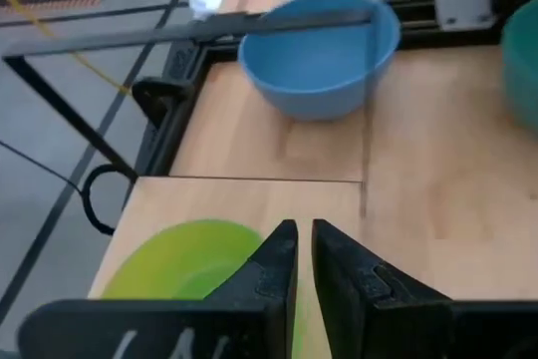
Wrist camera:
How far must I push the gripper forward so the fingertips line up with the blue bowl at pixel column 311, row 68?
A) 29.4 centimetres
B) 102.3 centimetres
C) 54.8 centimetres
A
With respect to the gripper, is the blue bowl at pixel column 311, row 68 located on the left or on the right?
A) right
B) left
A
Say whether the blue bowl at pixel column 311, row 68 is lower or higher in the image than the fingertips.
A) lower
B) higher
B
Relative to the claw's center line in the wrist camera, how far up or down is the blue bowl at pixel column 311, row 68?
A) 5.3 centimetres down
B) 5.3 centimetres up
B
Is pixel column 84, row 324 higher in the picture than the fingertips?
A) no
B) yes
A
